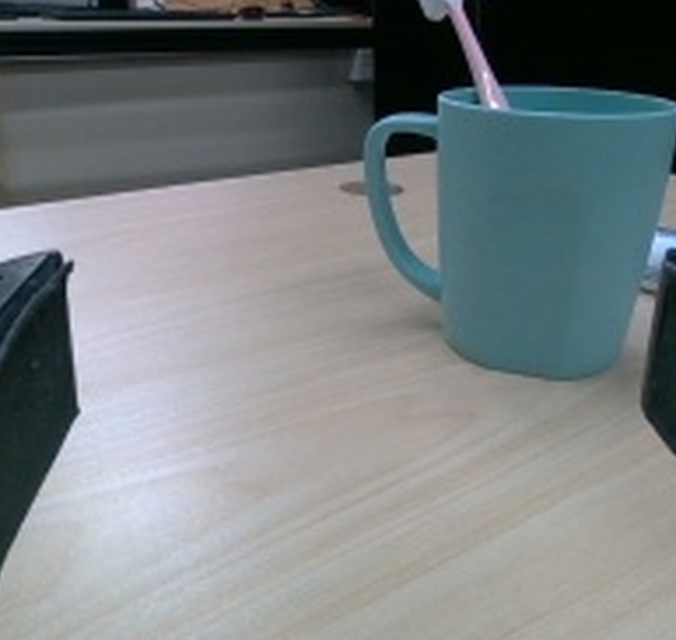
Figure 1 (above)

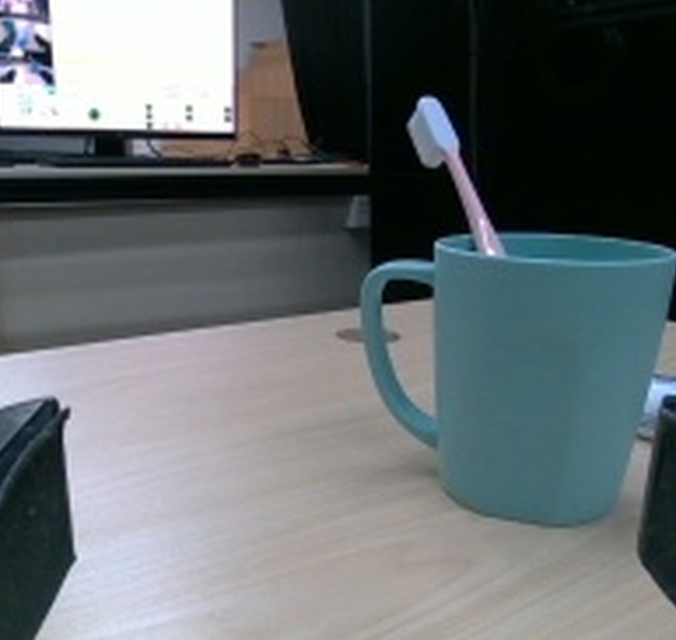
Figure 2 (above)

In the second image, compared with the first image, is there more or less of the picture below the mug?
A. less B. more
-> A.
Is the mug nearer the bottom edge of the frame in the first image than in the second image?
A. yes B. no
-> B.
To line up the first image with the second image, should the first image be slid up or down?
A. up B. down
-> B.
